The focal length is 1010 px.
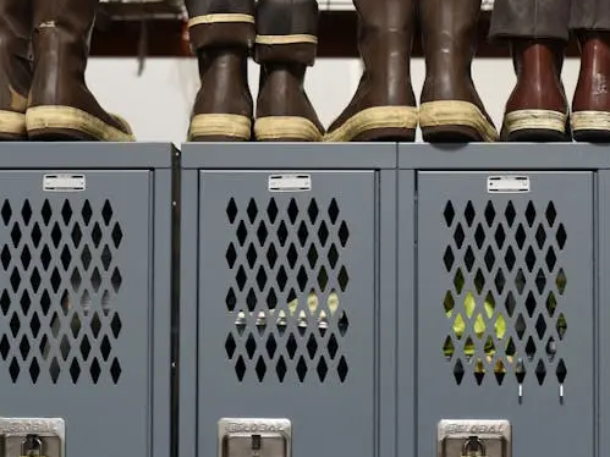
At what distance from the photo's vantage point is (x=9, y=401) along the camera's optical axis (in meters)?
1.78

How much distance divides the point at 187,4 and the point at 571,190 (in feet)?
2.66

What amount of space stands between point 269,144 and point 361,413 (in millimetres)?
495

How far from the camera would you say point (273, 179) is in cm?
177

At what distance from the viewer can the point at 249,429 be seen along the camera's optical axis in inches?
68.9

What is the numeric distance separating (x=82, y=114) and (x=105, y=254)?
0.85 feet

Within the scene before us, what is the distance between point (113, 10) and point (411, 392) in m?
1.84

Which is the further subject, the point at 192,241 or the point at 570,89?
the point at 570,89

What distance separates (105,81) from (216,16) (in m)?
2.08

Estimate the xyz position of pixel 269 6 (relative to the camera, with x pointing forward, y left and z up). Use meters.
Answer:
(1.95, 0.07, 0.43)

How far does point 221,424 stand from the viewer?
1.76 m

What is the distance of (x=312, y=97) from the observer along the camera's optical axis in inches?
150

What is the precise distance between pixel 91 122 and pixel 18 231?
0.23 m

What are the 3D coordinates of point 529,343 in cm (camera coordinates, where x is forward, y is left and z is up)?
(175, -39, -20)

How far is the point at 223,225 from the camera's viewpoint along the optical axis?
1769 millimetres

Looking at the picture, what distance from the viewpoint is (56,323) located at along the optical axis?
180cm

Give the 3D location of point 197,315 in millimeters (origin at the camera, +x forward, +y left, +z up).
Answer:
(1765, 187, -152)

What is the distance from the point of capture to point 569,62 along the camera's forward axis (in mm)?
3688

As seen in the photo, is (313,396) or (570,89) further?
(570,89)

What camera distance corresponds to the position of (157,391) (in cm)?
177

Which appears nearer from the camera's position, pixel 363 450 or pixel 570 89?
pixel 363 450
